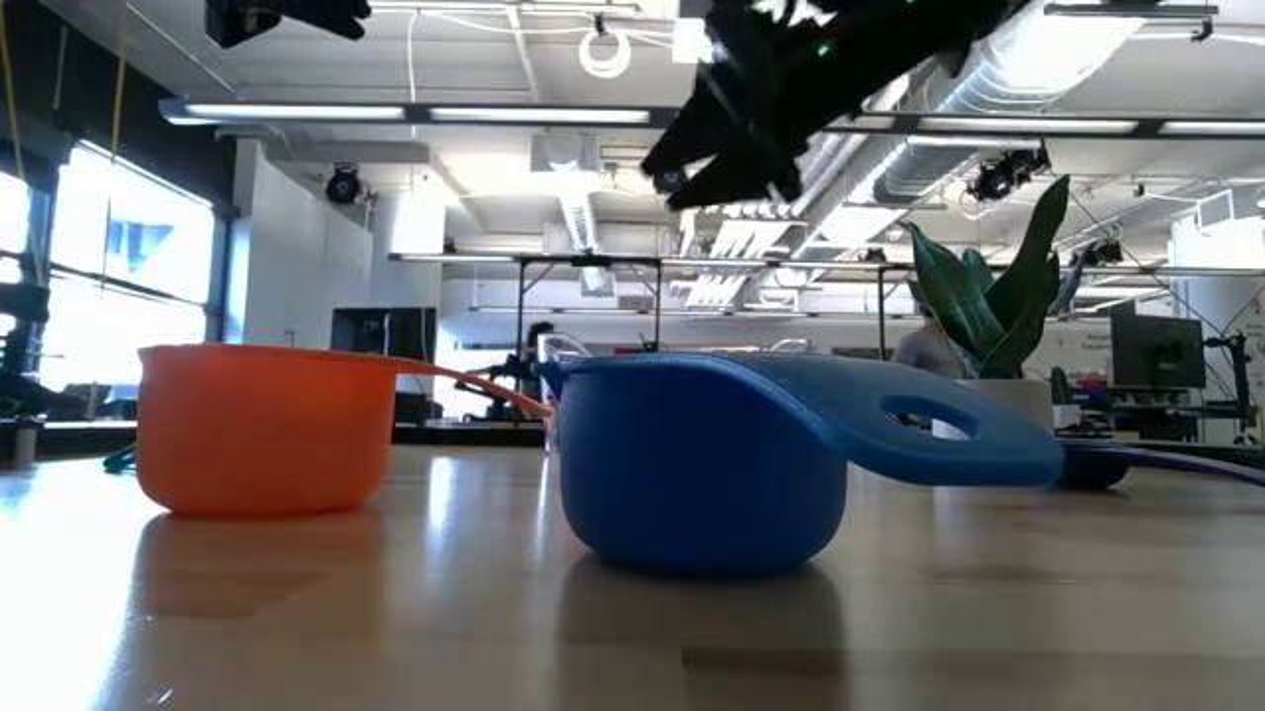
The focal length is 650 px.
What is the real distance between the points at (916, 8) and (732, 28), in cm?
12.7
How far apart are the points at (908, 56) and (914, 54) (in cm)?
0.4
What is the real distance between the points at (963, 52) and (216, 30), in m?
0.497
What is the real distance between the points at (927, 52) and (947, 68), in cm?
2.0
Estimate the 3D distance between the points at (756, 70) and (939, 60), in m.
0.161
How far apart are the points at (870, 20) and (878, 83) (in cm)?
3.8
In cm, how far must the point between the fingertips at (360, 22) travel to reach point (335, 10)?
1.9
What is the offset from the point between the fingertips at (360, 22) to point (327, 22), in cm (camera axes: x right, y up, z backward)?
-2.2, 0.0, 0.0
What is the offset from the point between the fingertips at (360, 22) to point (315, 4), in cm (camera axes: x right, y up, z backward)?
-2.8, 0.9, 0.4
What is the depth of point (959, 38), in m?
0.396
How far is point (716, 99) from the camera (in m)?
0.406
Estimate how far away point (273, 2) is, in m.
0.417
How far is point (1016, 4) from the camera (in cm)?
43.2
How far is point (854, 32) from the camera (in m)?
0.401
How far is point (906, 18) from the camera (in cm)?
39.5
